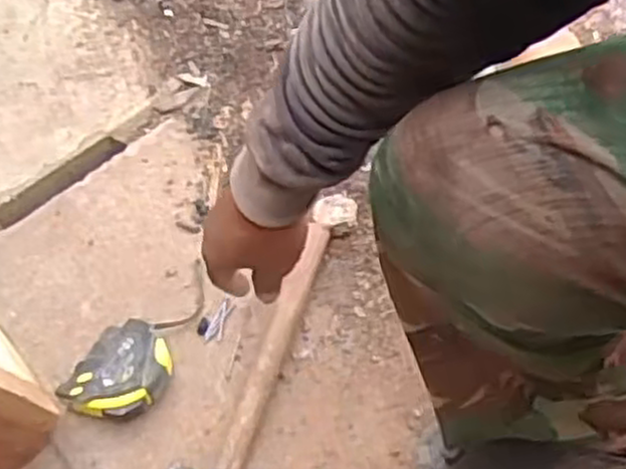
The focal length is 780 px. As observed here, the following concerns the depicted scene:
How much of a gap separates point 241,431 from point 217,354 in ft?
0.337

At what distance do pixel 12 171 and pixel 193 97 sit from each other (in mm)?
249

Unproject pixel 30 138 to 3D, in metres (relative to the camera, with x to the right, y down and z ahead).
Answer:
(-0.367, -0.126, 1.005)

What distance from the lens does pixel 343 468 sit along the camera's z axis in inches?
32.10

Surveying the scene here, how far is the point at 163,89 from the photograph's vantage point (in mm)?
1050

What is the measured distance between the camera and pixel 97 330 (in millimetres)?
874

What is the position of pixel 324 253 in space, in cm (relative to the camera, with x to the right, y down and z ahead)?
(1.3, 2.2, 92.8)

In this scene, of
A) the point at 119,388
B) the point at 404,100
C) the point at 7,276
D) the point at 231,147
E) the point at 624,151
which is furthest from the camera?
the point at 231,147

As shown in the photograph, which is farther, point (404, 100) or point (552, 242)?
point (404, 100)

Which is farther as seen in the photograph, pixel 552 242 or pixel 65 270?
pixel 65 270

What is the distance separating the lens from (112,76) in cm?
106.0

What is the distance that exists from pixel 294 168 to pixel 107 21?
0.705 metres

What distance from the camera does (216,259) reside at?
2.025 ft

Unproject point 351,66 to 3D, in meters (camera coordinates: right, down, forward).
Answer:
(0.022, -0.097, 0.445)

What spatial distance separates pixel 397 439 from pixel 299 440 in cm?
10.3

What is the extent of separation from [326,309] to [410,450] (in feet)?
0.597

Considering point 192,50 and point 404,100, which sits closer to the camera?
point 404,100

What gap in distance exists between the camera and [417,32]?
407 mm

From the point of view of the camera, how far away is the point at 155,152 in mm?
1005

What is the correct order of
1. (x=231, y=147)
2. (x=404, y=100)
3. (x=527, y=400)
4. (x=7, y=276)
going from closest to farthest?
(x=404, y=100)
(x=527, y=400)
(x=7, y=276)
(x=231, y=147)

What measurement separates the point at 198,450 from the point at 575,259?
53.1cm

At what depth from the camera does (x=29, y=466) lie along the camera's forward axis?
797mm

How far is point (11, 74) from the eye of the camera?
3.449ft
